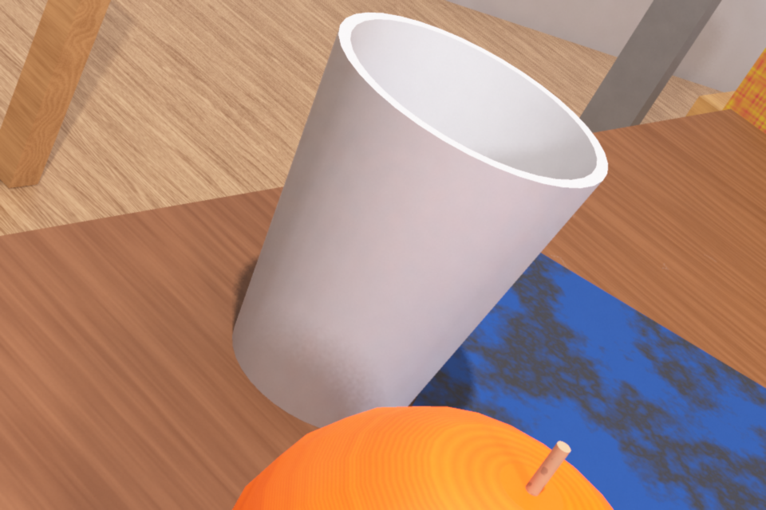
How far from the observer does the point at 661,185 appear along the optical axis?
0.597 metres

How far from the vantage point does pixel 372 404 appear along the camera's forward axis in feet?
1.028

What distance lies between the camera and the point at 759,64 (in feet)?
2.608

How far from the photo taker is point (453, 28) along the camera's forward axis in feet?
12.192

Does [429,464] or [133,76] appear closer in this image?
[429,464]

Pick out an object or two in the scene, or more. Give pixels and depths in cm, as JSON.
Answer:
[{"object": "cup", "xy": [404, 217], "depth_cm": 27.6}]

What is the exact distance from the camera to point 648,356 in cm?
43.7

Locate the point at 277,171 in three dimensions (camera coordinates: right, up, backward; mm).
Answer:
(-210, 165, -2425)

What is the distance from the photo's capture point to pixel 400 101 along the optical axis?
0.330m

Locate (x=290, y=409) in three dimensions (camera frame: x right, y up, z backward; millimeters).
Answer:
(-24, -40, -315)

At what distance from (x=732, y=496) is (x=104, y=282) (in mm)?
206

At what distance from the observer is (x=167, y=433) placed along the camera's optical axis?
288 millimetres

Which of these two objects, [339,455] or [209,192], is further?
[209,192]

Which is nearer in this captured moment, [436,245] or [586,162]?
[436,245]

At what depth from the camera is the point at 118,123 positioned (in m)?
2.286

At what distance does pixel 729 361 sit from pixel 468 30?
338.3 centimetres

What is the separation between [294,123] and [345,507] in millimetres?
2477

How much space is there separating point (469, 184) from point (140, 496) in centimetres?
9.9
